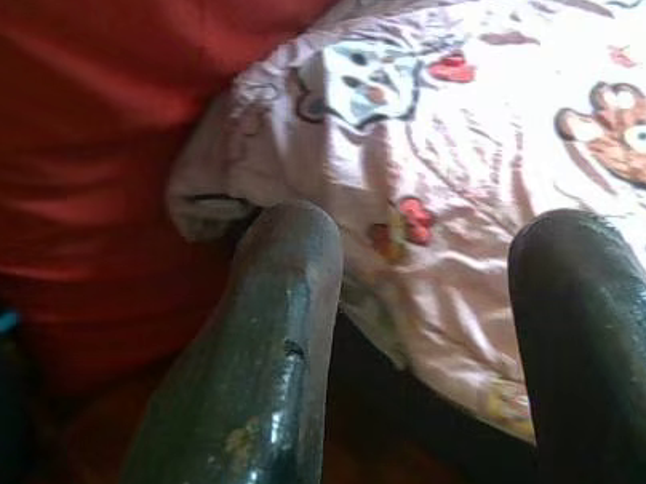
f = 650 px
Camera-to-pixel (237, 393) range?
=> 6.2 cm
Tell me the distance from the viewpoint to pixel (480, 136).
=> 70.2 cm
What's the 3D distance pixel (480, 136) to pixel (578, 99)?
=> 16.5 cm
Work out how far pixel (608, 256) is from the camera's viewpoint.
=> 7.9 cm
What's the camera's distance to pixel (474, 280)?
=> 59.8 cm
